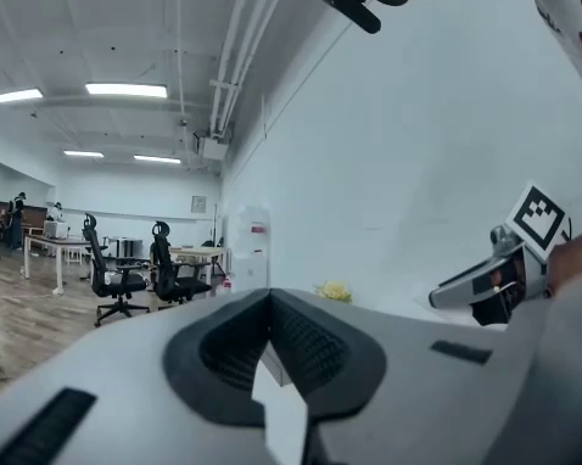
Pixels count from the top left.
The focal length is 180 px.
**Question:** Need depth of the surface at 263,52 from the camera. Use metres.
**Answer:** 1.798 metres.

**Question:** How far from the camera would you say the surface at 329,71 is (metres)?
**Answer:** 0.840 metres, roughly.

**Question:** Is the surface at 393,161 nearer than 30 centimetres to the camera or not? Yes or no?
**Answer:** no

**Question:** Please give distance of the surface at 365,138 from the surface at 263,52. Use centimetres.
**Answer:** The distance is about 244.1 centimetres.

